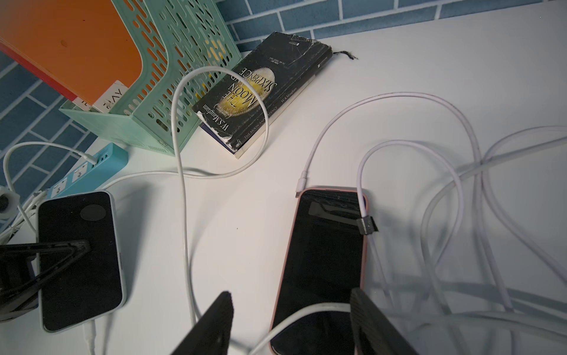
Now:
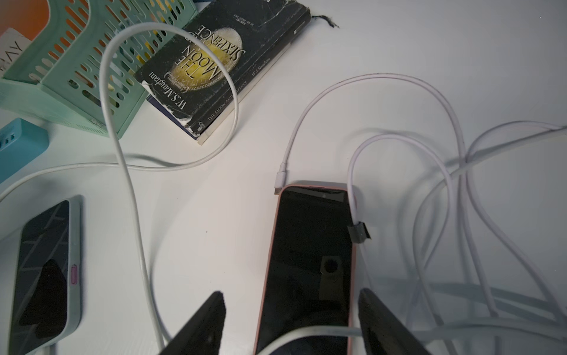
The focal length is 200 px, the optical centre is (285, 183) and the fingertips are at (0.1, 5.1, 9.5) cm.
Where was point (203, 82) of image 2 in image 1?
[242, 109]
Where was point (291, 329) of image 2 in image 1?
[302, 306]
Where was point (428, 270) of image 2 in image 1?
[441, 268]
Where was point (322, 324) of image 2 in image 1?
[330, 301]
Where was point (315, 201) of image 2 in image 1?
[331, 202]
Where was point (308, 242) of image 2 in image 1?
[322, 237]
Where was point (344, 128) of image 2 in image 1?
[360, 140]
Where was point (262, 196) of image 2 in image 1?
[284, 201]
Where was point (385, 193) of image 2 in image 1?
[399, 196]
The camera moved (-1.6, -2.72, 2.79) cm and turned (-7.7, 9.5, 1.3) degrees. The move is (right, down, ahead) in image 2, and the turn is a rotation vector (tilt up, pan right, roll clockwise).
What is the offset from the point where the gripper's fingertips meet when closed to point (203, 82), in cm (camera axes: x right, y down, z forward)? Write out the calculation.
Same point in image 1: (242, 109)
Lens distortion: small
Without the rotation = (242, 109) rotated by (7.7, -9.5, -1.3) degrees = (199, 73)
Parallax in y = 73 − 82 = -9 px, too small to triangulate
Estimated depth ≈ 25.5 cm
Right of the camera ≈ -10.6 cm
Down from the camera ≈ -12.0 cm
From the fingertips = (right, down, depth) − fingertips = (-10.6, -12.0, 25.5) − (0.1, 5.1, 9.5) = (-10.7, -17.1, 16.0) cm
Is that point where the fingertips would close? no
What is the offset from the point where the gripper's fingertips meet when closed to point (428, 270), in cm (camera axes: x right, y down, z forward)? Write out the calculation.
Same point in image 1: (441, 268)
Lens distortion: small
Without the rotation = (441, 268) rotated by (7.7, -9.5, -1.3) degrees = (390, 228)
Parallax in y = 228 − 270 = -42 px
Pixels from centre = 228 − 183 = 45 px
Depth = (focal length × move down − pixels from centre × move ahead) ÷ parallax = (200 × (-2.72) − 45 × 2.79) ÷ (-42) = (-544 − 125.55) ÷ (-42) = -669.55 ÷ (-42) = 15.9 cm
Right of the camera ≈ 11.4 cm
Down from the camera ≈ 6.5 cm
From the fingertips = (right, down, depth) − fingertips = (11.4, 6.5, 15.9) − (0.1, 5.1, 9.5) = (11.3, 1.4, 6.4) cm
Is that point where the fingertips would close? no
